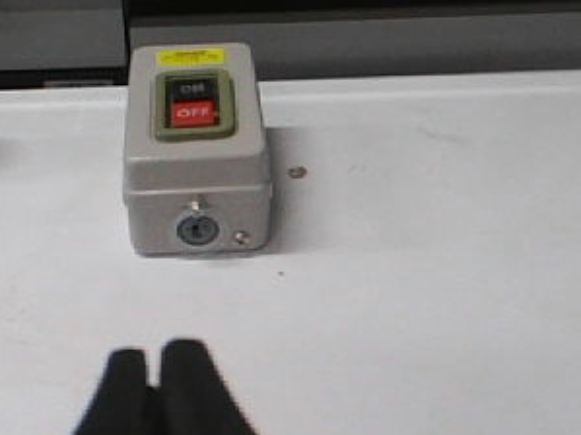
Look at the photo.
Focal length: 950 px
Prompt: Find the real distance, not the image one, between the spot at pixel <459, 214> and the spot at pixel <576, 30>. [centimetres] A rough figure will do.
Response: 16

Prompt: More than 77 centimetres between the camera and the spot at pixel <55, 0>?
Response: Nope.

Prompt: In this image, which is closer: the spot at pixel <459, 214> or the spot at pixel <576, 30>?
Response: spot at pixel <459, 214>

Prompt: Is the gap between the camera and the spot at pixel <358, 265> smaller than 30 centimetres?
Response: Nope.

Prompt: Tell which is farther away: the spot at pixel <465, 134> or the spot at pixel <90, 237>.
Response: spot at pixel <465, 134>

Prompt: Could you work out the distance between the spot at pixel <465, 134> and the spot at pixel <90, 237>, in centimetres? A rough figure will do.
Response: 19

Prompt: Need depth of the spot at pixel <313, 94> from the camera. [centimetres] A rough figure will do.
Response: 51

